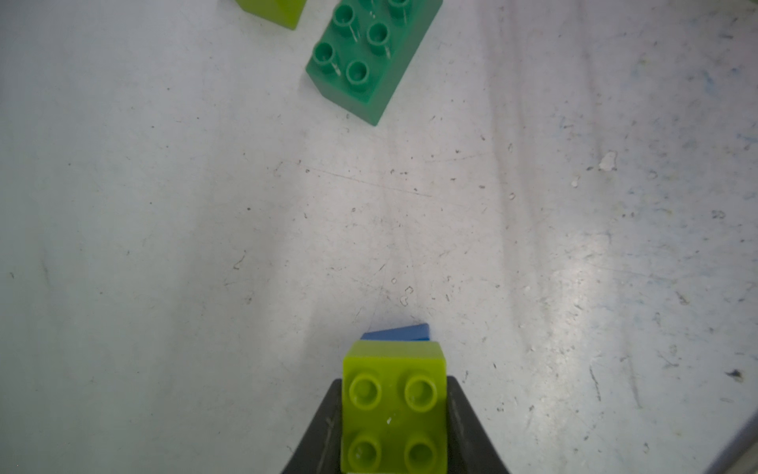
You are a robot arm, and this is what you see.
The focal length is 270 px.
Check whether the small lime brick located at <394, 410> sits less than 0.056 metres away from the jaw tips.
Yes.
